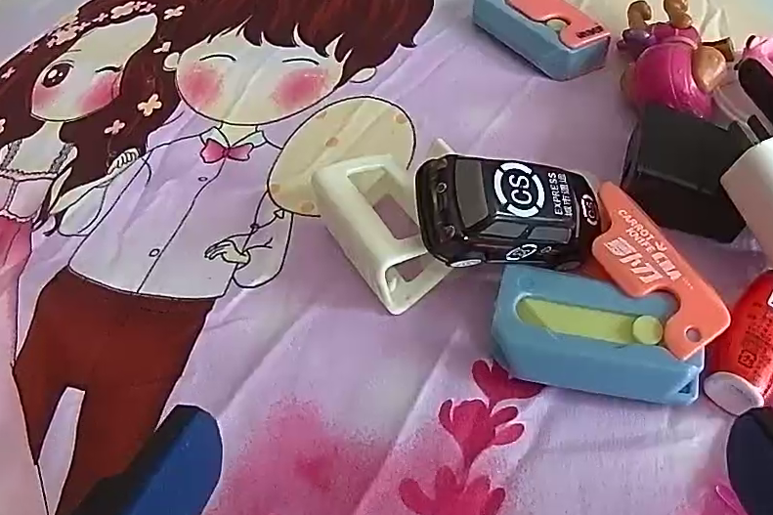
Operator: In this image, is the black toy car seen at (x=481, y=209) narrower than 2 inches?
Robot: Yes
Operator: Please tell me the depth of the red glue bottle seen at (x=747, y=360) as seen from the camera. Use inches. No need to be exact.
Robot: I'd estimate 7 inches.
